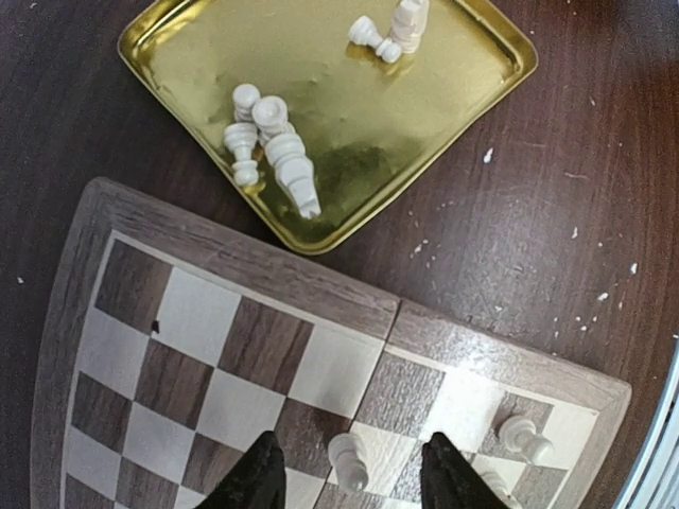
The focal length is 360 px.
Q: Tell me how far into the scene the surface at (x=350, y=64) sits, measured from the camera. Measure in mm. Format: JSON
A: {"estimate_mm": 163}
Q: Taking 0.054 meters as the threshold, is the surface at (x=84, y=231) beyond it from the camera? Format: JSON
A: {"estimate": true}
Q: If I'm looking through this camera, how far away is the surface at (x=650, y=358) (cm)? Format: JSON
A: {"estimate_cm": 16.9}
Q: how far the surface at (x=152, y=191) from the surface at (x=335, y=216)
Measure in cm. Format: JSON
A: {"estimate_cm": 9.3}
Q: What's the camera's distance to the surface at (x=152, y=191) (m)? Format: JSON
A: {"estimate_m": 0.156}
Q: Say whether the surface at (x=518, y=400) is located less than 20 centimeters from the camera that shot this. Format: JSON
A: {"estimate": true}
